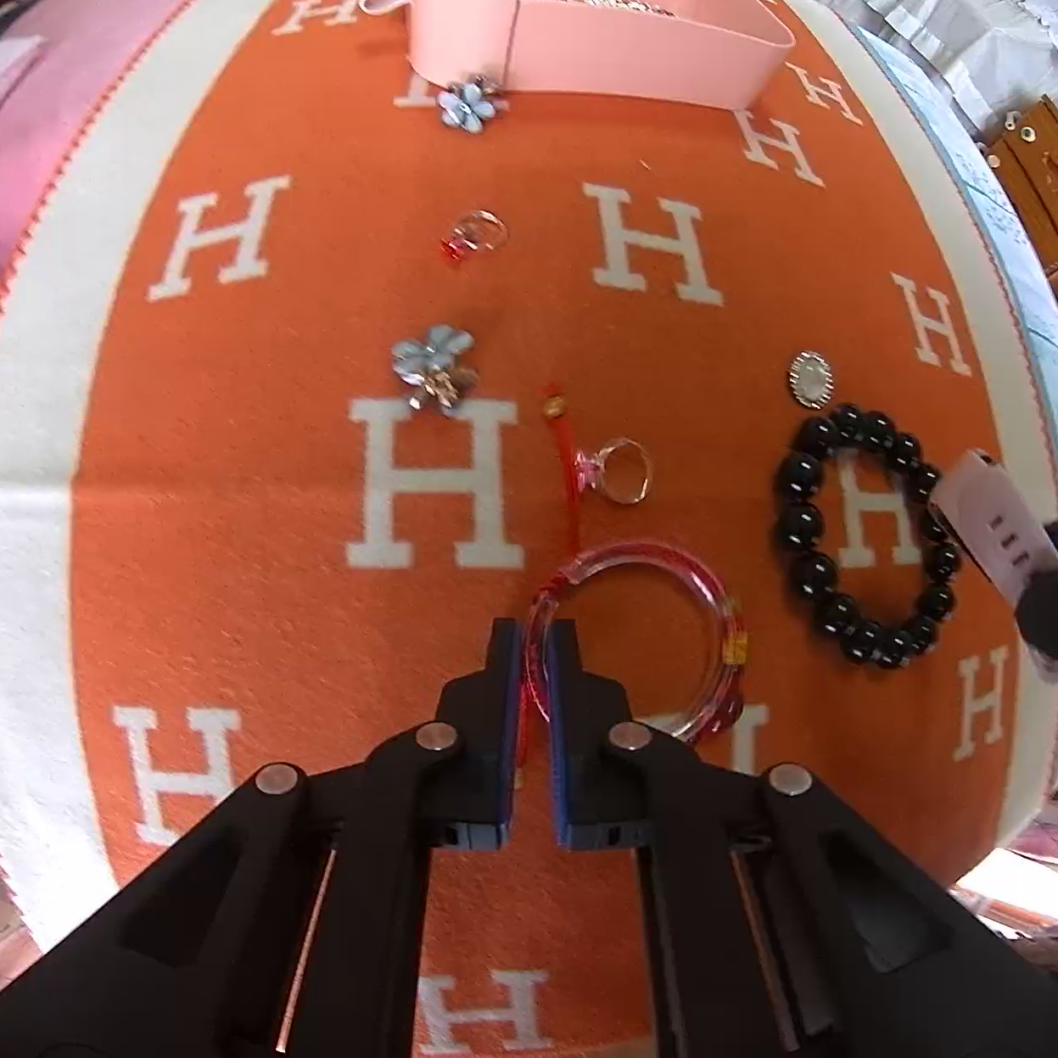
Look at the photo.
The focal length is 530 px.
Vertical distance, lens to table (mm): 134
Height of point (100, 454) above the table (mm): 0
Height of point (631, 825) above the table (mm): 64
